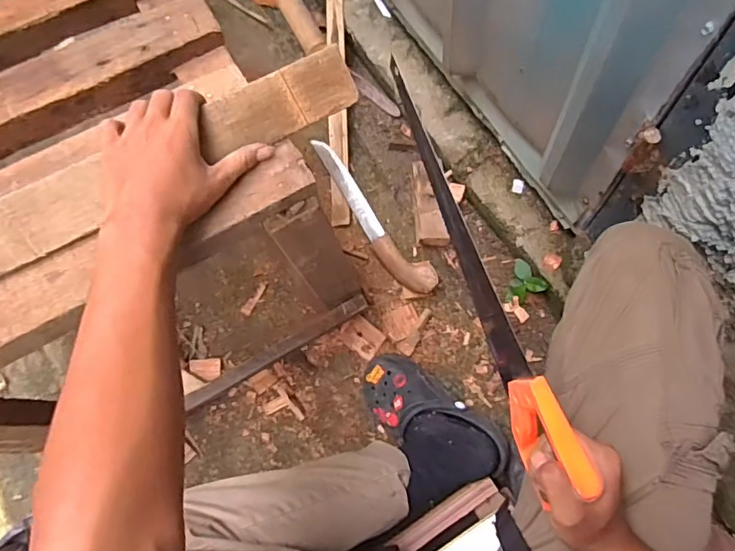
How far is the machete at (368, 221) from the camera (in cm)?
93.1
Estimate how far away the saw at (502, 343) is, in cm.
46.5
